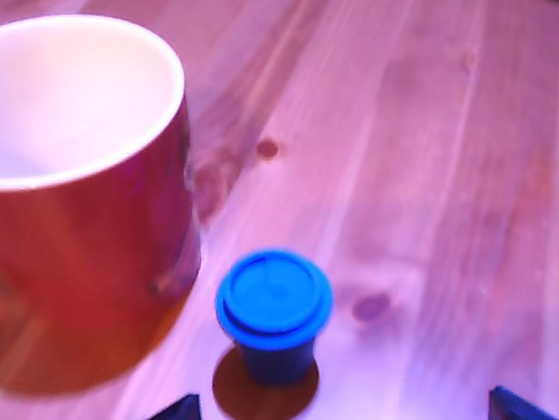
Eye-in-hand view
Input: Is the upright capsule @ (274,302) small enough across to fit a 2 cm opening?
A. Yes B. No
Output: B. No
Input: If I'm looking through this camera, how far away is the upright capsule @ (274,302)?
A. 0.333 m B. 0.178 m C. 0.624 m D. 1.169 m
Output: B. 0.178 m
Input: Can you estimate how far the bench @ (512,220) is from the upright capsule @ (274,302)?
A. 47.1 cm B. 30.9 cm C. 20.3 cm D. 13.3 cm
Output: D. 13.3 cm
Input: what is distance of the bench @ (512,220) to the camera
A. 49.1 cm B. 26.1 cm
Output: B. 26.1 cm
